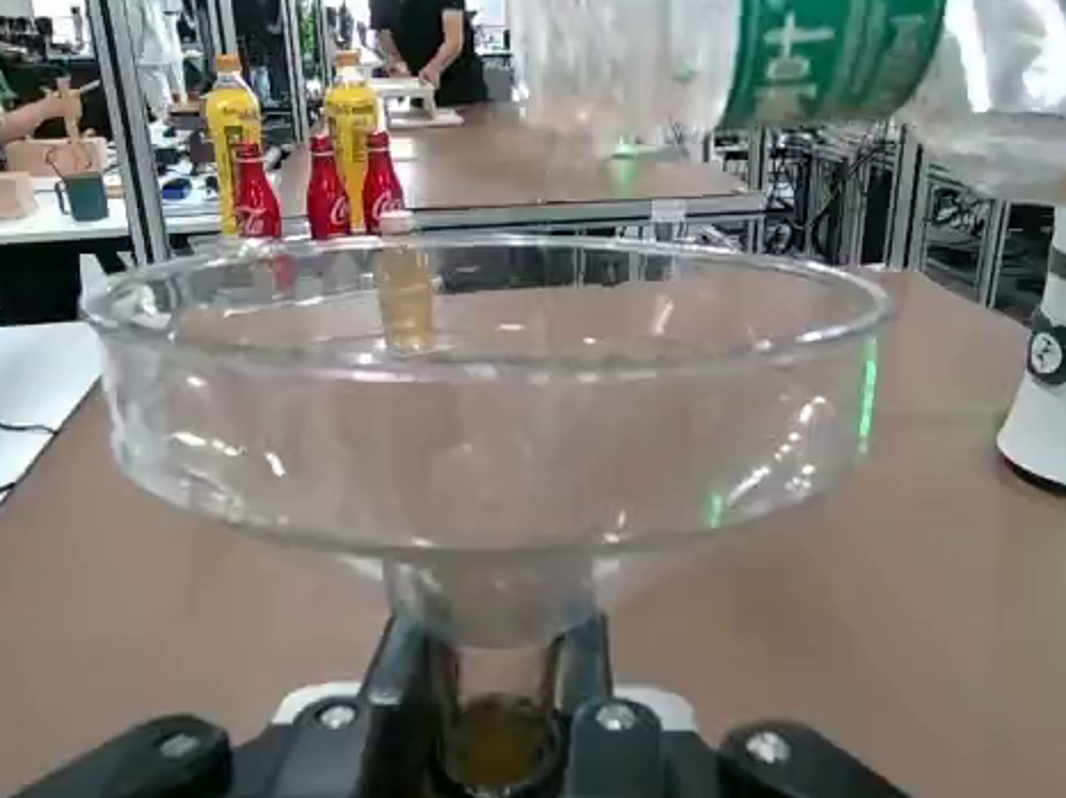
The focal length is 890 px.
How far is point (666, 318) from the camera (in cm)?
20.5
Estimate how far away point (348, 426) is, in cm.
10.2
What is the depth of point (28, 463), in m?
0.892
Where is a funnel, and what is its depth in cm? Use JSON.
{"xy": [502, 426], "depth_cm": 10.1}
